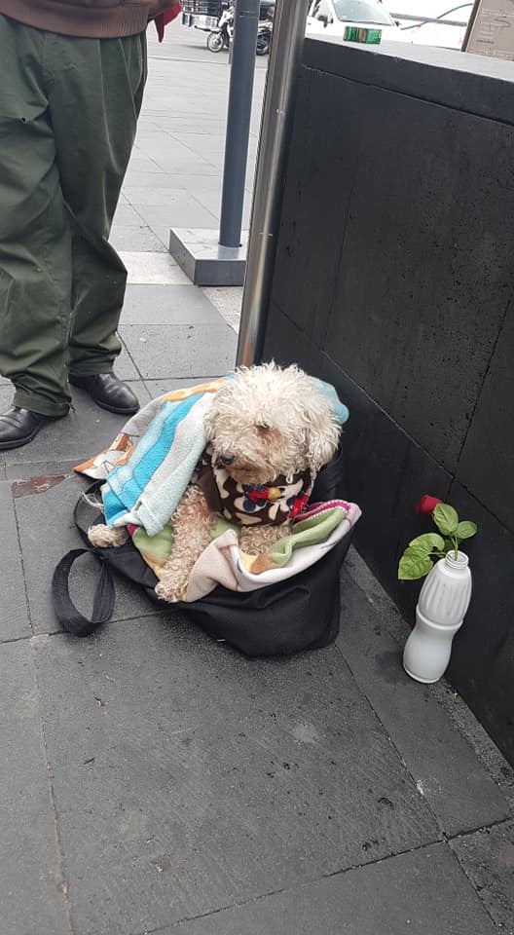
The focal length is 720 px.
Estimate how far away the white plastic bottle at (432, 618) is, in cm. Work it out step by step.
Opposite edges: (460, 551), (417, 682)
Physical size ≈ 38.9 cm
Size in the image = √((460 - 417)² + (682 - 551)²) = 138 px
Distance from the camera = focal length × physical size / size in the image = 720 × 38.9 / 138 = 203.0 cm
